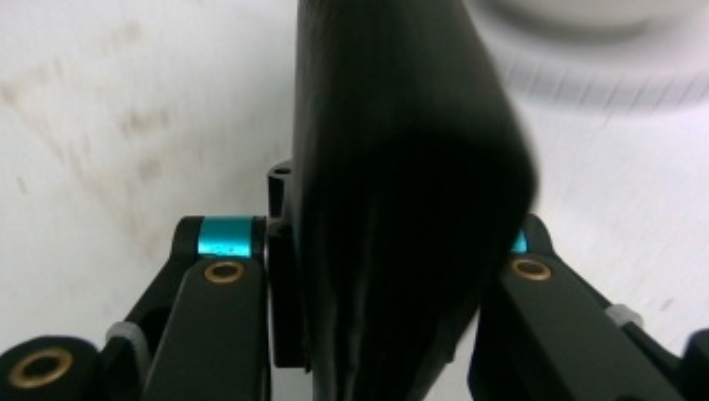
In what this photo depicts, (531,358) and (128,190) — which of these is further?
(128,190)

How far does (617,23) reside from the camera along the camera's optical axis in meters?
0.205

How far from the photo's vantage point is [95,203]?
0.567ft

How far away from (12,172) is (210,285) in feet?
0.535

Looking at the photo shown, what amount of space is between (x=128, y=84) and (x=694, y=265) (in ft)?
0.772

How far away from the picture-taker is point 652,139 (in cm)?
20.0

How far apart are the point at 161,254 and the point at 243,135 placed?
6.3 cm

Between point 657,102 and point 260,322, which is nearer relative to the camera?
point 260,322

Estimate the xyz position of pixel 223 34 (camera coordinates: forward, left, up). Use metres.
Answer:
(0.247, 0.068, 0.086)

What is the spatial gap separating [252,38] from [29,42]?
120 millimetres

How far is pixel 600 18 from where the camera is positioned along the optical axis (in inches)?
7.94

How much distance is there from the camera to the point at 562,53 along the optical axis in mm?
215

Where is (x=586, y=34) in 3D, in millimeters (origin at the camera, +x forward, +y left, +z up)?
(218, -99, 71)

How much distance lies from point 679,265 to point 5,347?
0.214 metres

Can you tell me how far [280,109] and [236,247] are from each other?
0.432 feet

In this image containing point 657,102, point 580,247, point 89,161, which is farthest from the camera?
point 657,102

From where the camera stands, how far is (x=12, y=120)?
203 mm

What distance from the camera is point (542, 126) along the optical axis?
20.4 cm

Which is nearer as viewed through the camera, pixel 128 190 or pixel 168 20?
pixel 128 190

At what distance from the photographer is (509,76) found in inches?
8.46

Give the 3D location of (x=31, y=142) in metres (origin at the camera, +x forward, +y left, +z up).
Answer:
(0.194, 0.138, 0.025)

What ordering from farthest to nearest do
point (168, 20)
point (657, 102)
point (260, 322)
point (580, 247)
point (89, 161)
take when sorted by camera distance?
point (168, 20), point (657, 102), point (89, 161), point (580, 247), point (260, 322)

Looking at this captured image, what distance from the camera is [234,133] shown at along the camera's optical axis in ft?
0.652
